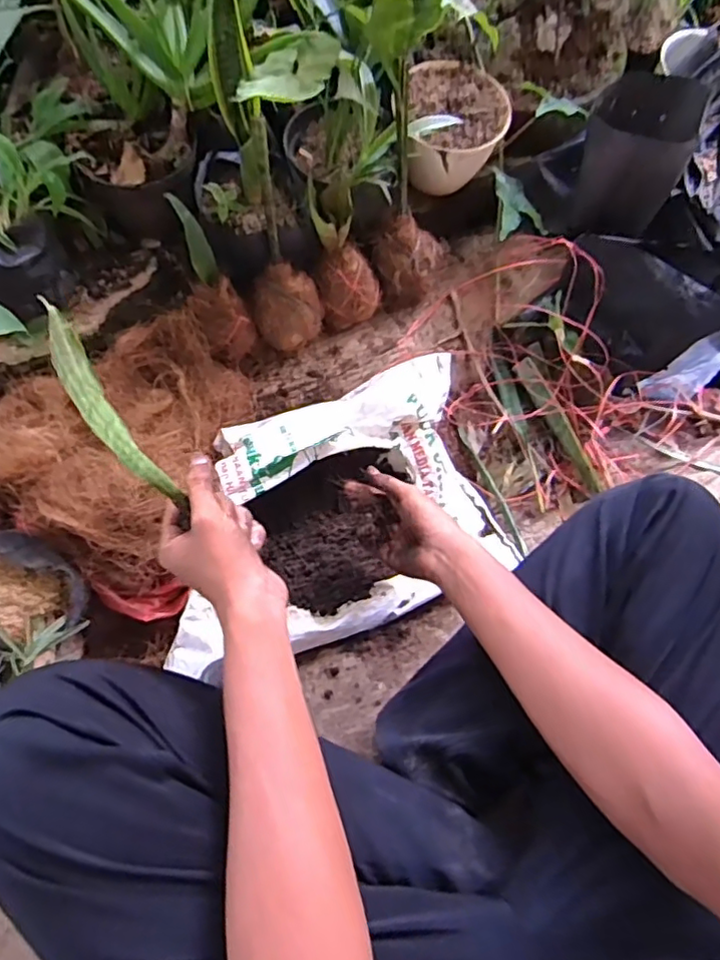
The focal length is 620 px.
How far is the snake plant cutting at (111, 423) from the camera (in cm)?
41.5
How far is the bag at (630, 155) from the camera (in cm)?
81.6
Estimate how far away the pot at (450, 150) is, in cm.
81.3
